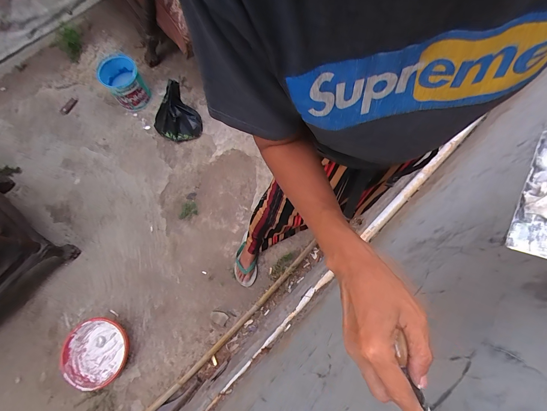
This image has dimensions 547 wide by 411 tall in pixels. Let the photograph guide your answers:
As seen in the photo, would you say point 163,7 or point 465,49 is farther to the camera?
point 163,7

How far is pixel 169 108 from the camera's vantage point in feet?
4.21

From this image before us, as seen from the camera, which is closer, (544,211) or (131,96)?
(544,211)

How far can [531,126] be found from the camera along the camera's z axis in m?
0.71

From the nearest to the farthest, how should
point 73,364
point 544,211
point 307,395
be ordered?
point 544,211 → point 307,395 → point 73,364

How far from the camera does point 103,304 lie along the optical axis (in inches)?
49.83

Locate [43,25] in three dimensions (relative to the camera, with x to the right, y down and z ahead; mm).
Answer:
(-1277, -998, 1532)

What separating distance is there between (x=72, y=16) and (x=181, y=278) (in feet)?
5.40

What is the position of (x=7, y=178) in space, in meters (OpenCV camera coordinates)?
(-1.380, -0.141, 1.432)

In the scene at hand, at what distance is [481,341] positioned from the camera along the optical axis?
0.30 metres

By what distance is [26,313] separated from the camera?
1.21 m

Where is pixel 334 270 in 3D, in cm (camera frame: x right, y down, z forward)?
(6.3, 6.7, 28.4)

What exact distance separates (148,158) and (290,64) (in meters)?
1.37

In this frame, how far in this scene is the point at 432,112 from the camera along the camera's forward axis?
283mm

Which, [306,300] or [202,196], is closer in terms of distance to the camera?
[306,300]

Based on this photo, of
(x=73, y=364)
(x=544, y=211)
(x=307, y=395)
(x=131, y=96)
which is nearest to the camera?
(x=544, y=211)

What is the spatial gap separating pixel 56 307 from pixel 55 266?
0.655ft

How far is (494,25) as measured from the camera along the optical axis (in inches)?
7.83

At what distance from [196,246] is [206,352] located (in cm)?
45.9

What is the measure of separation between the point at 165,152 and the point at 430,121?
1.36m

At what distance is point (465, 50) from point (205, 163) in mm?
1286

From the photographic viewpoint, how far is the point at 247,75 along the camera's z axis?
0.844 feet

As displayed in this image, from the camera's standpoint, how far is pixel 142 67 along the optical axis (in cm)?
157.2
